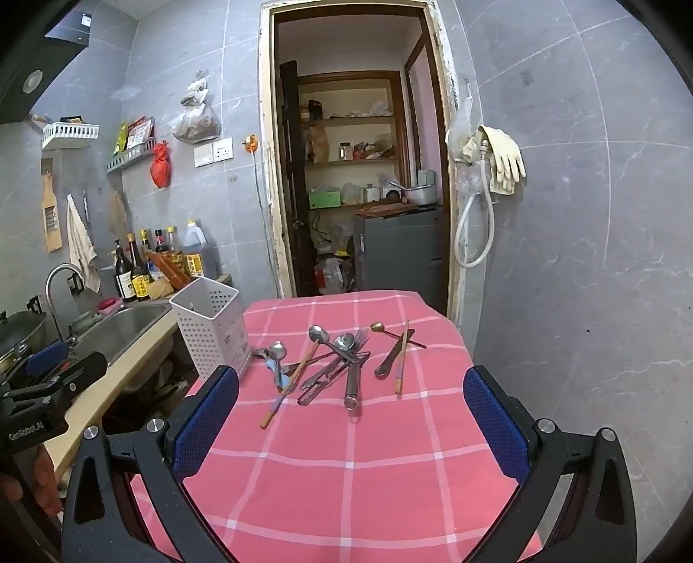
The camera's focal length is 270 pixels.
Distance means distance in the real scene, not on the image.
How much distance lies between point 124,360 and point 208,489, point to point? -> Roughly 44.7 centimetres
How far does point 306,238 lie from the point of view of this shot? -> Roughly 185.2 centimetres
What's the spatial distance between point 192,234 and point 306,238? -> Roughly 102.7 centimetres
